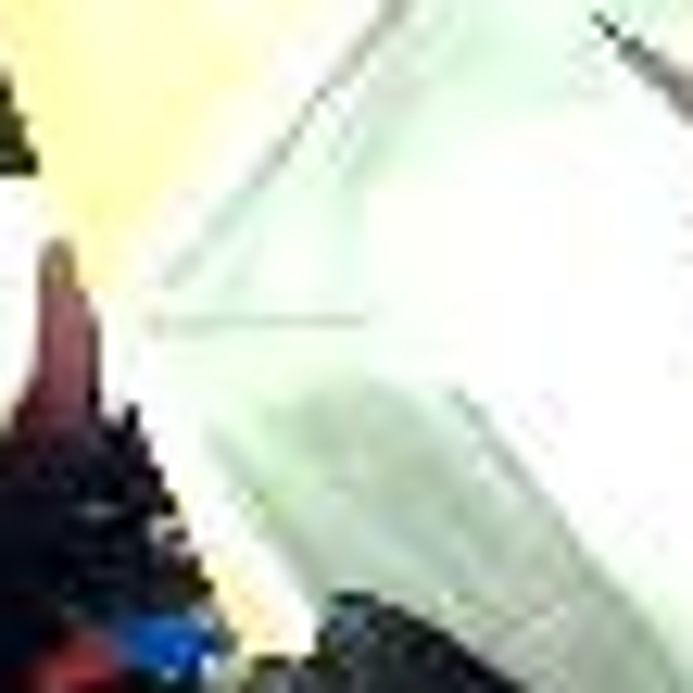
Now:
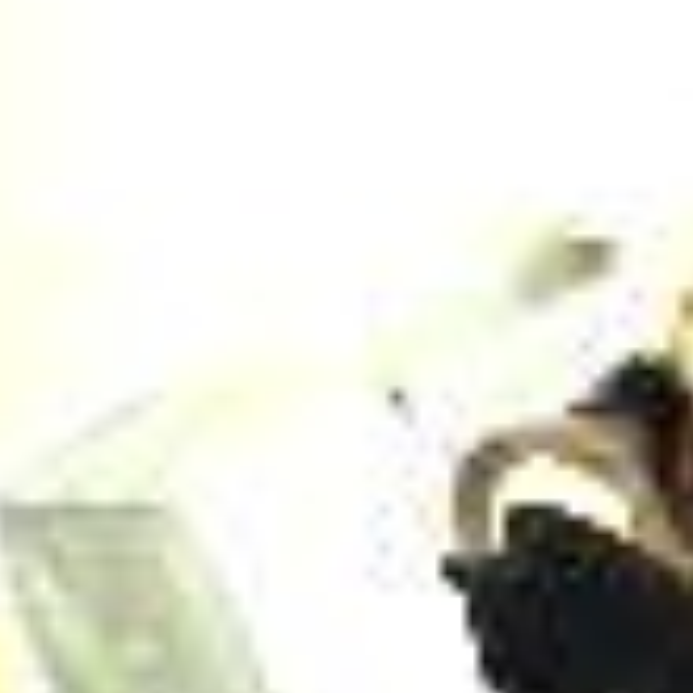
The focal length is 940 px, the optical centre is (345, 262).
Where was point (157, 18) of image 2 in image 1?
out of view
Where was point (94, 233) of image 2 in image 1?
[246, 70]
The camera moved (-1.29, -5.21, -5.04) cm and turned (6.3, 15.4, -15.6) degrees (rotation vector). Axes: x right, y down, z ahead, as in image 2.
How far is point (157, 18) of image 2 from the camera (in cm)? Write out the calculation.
Same point in image 1: out of view, so can't triangulate
Estimated depth ~ 48.4 cm
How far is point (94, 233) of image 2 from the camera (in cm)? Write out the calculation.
Same point in image 1: (246, 70)
Lens distortion: small
Without the rotation = (246, 70) rotated by (-6.3, -15.4, 15.6) degrees = (29, 111)
Shift in y = 111 - 233 = -122 px
Pixels from centre = 111 - 262 = -151 px
Depth = (focal length * move down - pixels from centre * move ahead) / shift = (940 * (-5.21) - (-151) * (-5.04)) / (-122) = (-4897.4 - 761.04) / (-122) = -5658.44 / (-122) = 46.4 cm
